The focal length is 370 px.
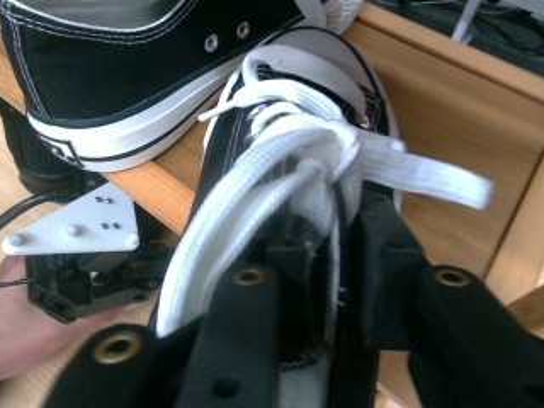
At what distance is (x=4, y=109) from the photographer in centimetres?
31.4

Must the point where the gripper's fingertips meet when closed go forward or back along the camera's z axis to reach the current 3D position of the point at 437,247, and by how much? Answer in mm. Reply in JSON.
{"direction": "forward", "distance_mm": 61}

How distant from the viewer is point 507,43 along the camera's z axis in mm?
1562

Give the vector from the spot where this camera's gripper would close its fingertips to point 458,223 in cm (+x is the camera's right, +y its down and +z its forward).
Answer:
(7.8, 0.3, 6.8)

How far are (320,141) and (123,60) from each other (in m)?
0.106

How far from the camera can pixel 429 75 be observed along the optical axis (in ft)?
0.794

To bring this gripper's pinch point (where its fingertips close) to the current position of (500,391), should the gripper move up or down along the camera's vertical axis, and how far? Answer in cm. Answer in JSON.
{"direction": "down", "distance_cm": 1.8}

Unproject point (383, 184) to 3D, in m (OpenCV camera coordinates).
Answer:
(0.035, -0.006, 0.115)

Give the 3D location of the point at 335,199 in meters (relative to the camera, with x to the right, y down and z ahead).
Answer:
(0.017, -0.001, 0.095)

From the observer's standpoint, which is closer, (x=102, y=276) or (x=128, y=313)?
(x=102, y=276)

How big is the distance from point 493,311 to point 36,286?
273 millimetres

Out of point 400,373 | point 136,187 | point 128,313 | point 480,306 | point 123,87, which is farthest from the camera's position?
point 128,313

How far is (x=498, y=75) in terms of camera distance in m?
0.237

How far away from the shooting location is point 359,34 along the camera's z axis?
0.265 meters

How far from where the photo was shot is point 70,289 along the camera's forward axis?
254 mm

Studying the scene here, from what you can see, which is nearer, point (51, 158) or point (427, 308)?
point (427, 308)

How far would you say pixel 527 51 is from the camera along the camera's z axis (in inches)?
60.45

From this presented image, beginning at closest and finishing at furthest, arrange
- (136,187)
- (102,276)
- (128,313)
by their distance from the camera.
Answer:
1. (136,187)
2. (102,276)
3. (128,313)

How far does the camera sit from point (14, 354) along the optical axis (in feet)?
0.894

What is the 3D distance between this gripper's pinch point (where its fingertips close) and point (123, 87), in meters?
0.112

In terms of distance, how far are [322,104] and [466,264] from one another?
104 millimetres

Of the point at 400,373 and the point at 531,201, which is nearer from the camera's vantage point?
the point at 400,373

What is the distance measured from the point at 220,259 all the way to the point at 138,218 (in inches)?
7.32

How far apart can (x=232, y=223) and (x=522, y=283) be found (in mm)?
146

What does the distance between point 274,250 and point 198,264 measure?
0.018m

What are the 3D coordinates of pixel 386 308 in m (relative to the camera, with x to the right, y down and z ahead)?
(0.024, 0.022, 0.077)

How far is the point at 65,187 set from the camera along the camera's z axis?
0.370 m
